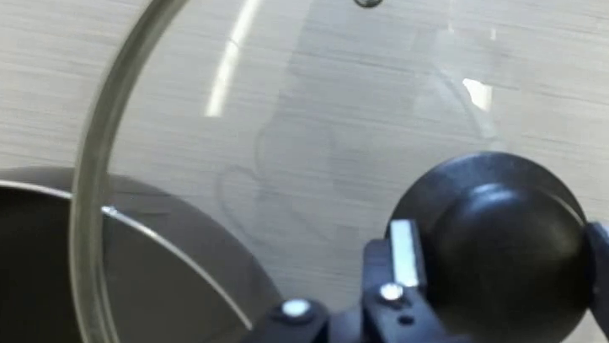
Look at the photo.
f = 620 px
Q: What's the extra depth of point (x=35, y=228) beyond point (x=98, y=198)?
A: about 0.130 m
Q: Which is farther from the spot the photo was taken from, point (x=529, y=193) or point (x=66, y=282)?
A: point (x=66, y=282)
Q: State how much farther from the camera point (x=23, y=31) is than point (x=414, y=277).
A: about 0.207 m
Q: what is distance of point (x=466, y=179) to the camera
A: about 0.159 m
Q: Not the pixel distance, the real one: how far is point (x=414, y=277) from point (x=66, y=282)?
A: about 0.256 m
